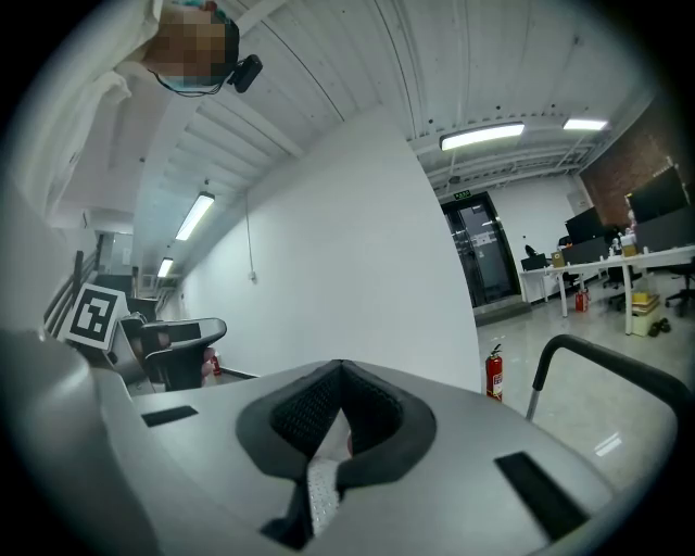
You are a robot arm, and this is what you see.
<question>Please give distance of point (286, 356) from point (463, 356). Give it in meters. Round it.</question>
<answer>approx. 1.55 m</answer>
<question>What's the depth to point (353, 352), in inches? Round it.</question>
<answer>approx. 48 in</answer>
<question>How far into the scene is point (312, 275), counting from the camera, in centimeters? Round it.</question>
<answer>approx. 138 cm</answer>
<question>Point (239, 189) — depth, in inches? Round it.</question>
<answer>approx. 72 in</answer>
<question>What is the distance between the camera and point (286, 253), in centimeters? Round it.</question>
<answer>approx. 151 cm</answer>
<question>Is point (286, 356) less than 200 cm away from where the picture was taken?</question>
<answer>yes</answer>
